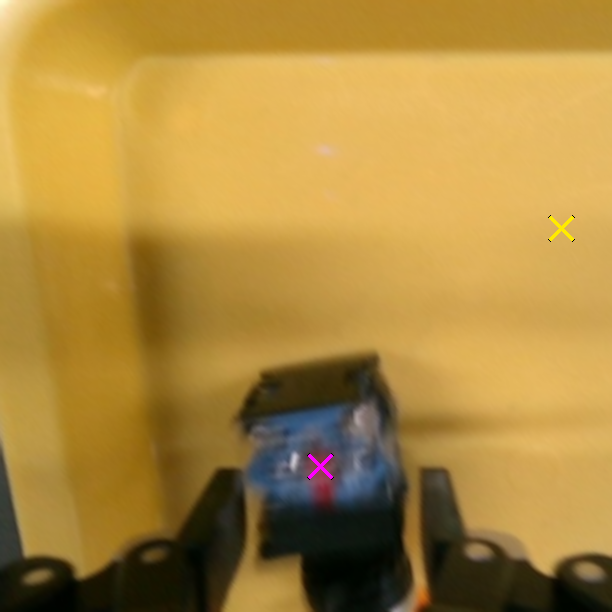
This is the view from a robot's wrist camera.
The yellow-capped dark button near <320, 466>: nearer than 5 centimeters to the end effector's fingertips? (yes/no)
Yes.
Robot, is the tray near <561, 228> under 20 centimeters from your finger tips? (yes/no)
Yes.
